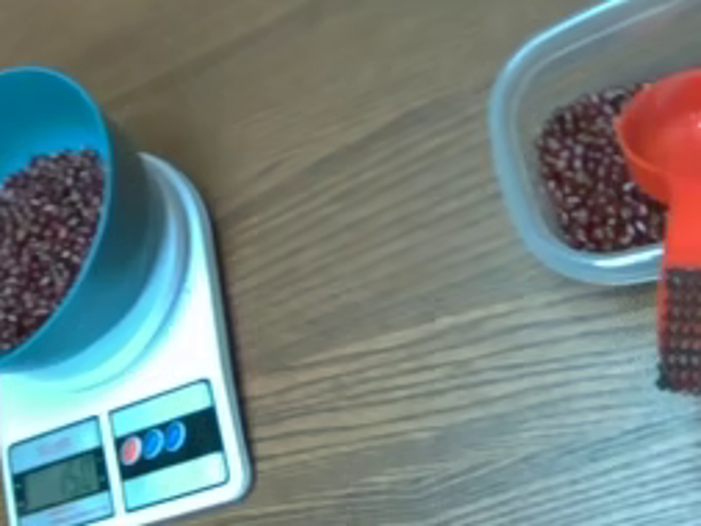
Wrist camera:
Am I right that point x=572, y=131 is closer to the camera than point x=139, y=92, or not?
yep
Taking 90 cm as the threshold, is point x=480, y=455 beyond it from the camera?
nope
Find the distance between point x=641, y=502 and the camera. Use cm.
38.1
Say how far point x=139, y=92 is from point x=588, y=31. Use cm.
31.4
